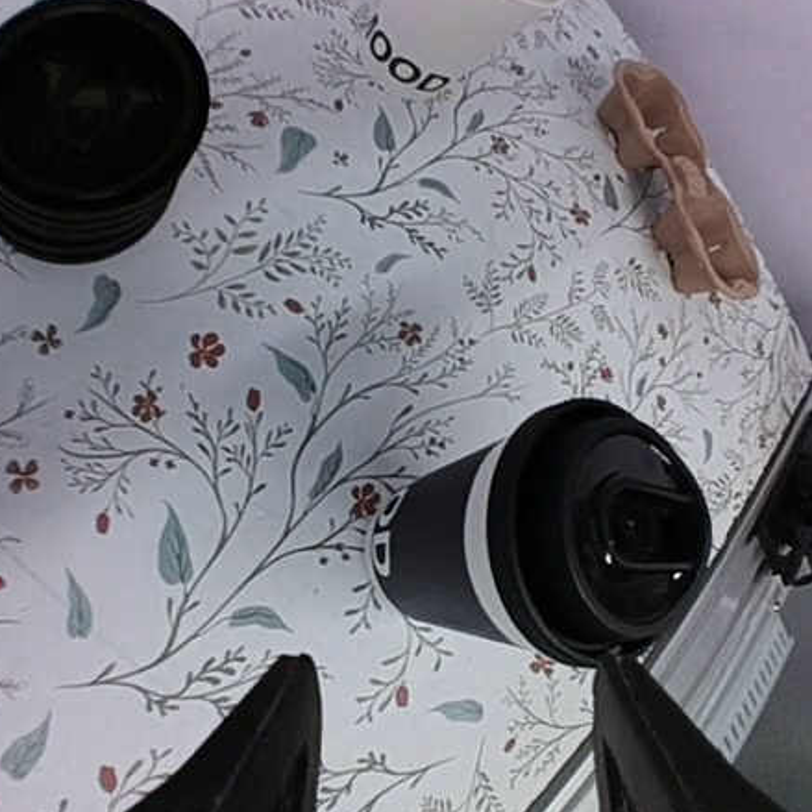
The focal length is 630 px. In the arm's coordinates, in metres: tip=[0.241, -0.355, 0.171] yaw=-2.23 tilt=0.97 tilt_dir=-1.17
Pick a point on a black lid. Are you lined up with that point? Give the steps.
Black lid: at (87, 89)
Going straight down, the gripper lands at: (213, 621)
Offset right in the image ≈ -0.090 m
Offset up in the image ≈ 0.178 m
Image right, in the arm's axes = (cos(yaw), sin(yaw)) = (cos(-2.23), sin(-2.23)) = (-0.612, -0.790)
Image up, in the arm's axes = (-sin(yaw), cos(yaw)) = (0.790, -0.612)
Move = offset right · image right + offset up · image up = -0.090 · (-0.612, -0.790) + 0.178 · (0.790, -0.612) = (0.196, -0.038) m
Goal = tip + move = (0.241, -0.355) + (0.196, -0.038) = (0.437, -0.393) m
Length of the move = √(0.196² + (-0.038)²) = 0.200 m
Lined up (within 0.02 m)? 0.200 ≥ 0.02, so no
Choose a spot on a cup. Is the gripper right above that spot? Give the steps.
Cup: at (442, 15)
Going straight down, the gripper lands at: (213, 621)
Offset right in the image ≈ 0.057 m
Offset up in the image ≈ 0.291 m
Image right, in the arm's axes = (cos(yaw), sin(yaw)) = (cos(-2.23), sin(-2.23)) = (-0.612, -0.790)
Image up, in the arm's axes = (-sin(yaw), cos(yaw)) = (0.790, -0.612)
Move = offset right · image right + offset up · image up = 0.057 · (-0.612, -0.790) + 0.291 · (0.790, -0.612) = (0.195, -0.223) m
Goal = tip + move = (0.241, -0.355) + (0.195, -0.223) = (0.436, -0.578) m
Length of the move = √(0.195² + (-0.223)²) = 0.296 m
Lined up (within 0.02 m)? 0.296 ≥ 0.02, so no
